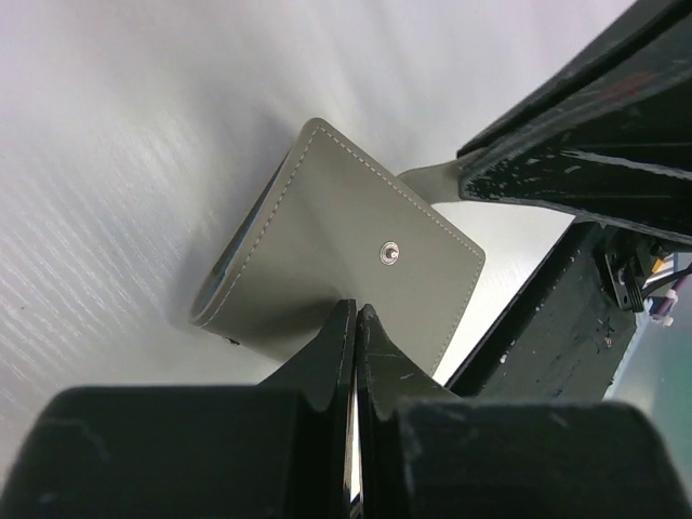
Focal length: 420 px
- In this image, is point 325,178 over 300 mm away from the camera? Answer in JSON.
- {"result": false}
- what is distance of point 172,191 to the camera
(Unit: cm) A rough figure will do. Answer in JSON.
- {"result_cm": 14}
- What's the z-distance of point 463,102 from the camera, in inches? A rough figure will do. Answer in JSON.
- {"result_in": 9}
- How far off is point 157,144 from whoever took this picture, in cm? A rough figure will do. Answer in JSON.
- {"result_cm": 13}
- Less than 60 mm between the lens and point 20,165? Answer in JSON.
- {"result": false}
